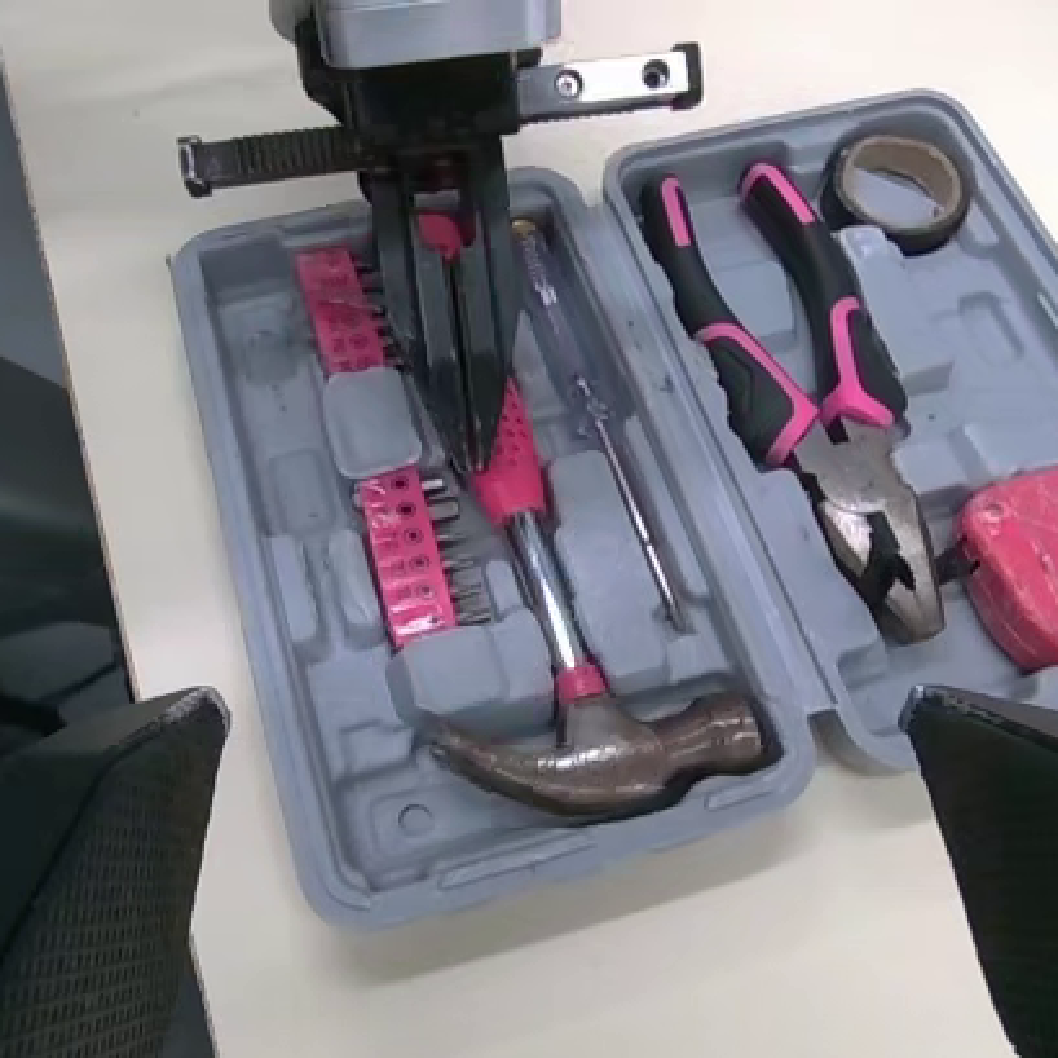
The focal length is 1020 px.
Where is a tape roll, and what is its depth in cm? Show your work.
Pixel: (891, 156)
Edges: (828, 165), (967, 216)
Span in the image = √((967 − 828)² + (216 − 165)²) = 148 px
Actual span ≈ 4.3 cm
Depth = focal length × actual span ÷ span in the image = 1020 × 4.3 ÷ 148 = 29.6 cm
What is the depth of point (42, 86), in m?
0.333
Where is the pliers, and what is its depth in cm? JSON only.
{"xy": [834, 438], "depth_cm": 27.2}
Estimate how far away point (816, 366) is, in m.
0.282
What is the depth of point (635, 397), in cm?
26.8
